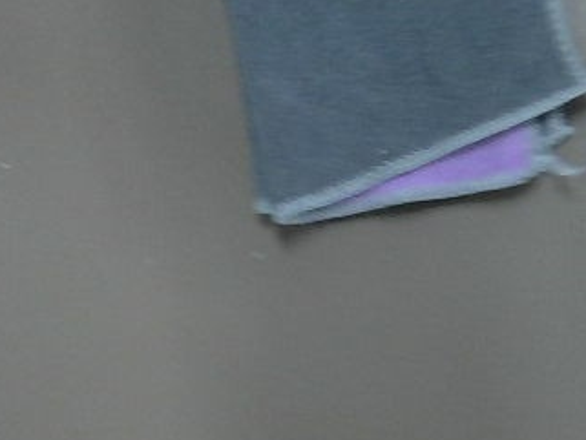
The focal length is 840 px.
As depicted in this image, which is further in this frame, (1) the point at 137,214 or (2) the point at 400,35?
(1) the point at 137,214

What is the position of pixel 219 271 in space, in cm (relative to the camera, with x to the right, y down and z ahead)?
(-3.1, 2.2, 35.4)

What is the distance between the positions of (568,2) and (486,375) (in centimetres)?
14.7

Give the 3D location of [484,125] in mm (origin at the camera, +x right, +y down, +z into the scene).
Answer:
(73, -36, 325)

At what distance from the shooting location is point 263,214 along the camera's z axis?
0.352 metres

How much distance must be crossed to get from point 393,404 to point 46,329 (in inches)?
6.13

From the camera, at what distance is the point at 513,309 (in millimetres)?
322

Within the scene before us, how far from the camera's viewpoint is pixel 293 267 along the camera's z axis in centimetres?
34.6

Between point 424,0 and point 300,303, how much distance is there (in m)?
0.130

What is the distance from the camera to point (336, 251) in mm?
343

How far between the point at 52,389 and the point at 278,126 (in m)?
0.151

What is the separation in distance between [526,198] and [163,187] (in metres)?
0.151

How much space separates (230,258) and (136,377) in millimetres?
65

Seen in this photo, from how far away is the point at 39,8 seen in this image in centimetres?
39.2

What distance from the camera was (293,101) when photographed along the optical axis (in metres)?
0.347

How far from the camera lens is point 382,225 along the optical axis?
34.0 cm

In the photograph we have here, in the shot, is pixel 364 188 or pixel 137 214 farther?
pixel 137 214

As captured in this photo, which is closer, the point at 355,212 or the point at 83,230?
the point at 355,212

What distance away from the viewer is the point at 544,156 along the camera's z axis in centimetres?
32.4

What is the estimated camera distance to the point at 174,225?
1.186 ft

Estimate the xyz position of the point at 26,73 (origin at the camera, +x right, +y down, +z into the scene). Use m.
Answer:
(-0.120, -0.066, 0.389)
